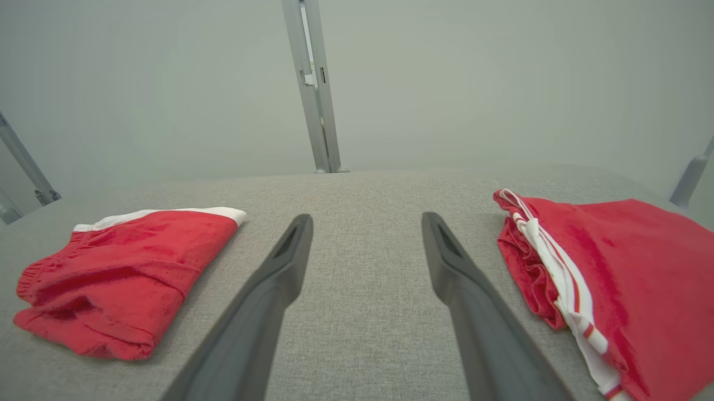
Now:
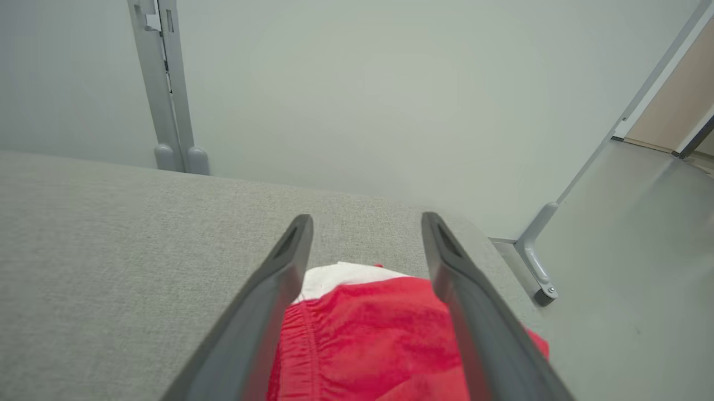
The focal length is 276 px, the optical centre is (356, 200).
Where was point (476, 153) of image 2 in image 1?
[602, 120]
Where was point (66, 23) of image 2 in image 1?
[254, 94]
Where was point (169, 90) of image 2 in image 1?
[322, 127]
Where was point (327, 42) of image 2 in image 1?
[439, 57]
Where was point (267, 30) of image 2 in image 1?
[391, 62]
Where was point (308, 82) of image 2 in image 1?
[427, 93]
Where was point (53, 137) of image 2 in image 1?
[246, 178]
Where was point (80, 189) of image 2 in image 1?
[312, 185]
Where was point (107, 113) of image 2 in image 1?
[281, 153]
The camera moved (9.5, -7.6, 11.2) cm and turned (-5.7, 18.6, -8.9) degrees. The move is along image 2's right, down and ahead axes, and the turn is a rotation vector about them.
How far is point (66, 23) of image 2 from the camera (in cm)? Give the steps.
Same point in image 1: (254, 94)
Lens distortion: too large to triangulate
Estimated depth ≈ 45.0 cm
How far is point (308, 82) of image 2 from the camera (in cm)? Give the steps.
Same point in image 1: (427, 93)
Lens distortion: small
With the camera's turn undone = (427, 93) rotated by (5.7, -18.6, 8.9) degrees = (355, 71)
Shift in x = 355 − 308 = 47 px
Pixels from centre = 355 − 356 = -1 px
Depth = (focal length × move right − pixels from centre × move ahead) / shift = (276 × 9.5 − (-1) × 11.2) / 47 = (2622 − (-11.2)) / 47 = 2633.2 / 47 = 56.0 cm
